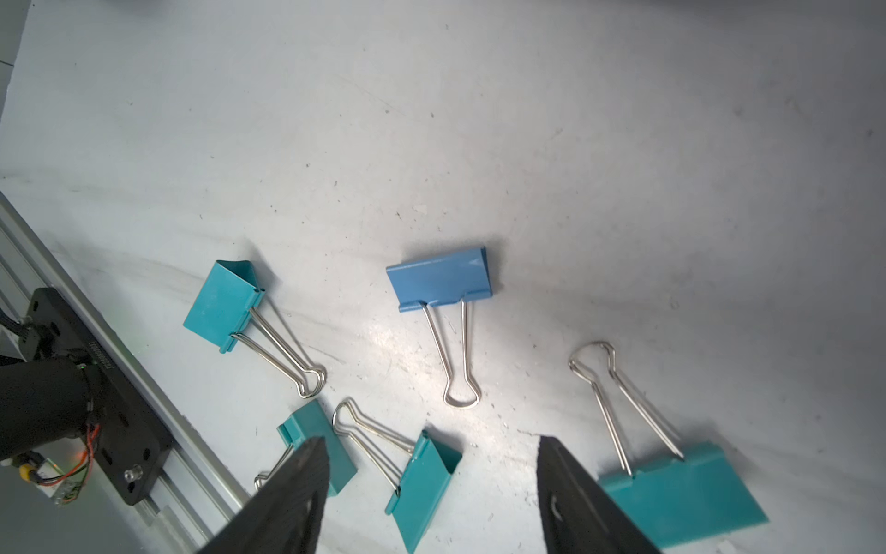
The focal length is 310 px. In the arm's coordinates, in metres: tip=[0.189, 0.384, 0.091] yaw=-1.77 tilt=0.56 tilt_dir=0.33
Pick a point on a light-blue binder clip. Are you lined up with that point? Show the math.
Light-blue binder clip: pixel (441, 278)
Where the gripper would land: (474, 382)
Gap right in the picture ≈ -0.015 m
Gap up in the picture ≈ 0.051 m
Picture right, in the arm's axes = (cos(yaw), sin(yaw)) = (cos(-1.77), sin(-1.77)) = (-0.198, -0.980)
Picture up, in the arm's axes = (-sin(yaw), cos(yaw)) = (0.980, -0.198)
Move = gap right × picture right + gap up × picture up = -0.015 × (-0.198, -0.980) + 0.051 × (0.980, -0.198) = (0.053, 0.005) m
Goal = tip + move = (0.189, 0.384) + (0.053, 0.005) = (0.242, 0.389) m
Distance to move = √(0.053² + 0.005²) = 0.053 m
Lined up (within 0.02 m)? 0.053 ≥ 0.02, so no
